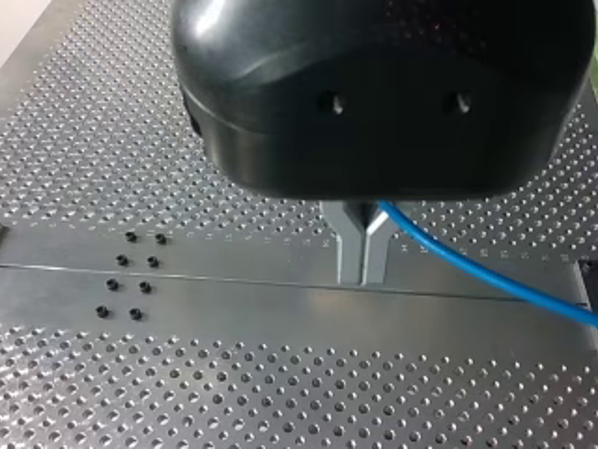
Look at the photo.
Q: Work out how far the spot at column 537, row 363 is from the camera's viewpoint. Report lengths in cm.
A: About 48.2 cm.
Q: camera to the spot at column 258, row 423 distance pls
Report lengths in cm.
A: About 45.0 cm.
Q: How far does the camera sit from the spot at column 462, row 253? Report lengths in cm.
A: About 56.7 cm.
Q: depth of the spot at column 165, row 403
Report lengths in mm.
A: About 462 mm.
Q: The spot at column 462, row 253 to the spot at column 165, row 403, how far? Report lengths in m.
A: About 0.315 m.
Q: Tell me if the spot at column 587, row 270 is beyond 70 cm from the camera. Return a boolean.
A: False
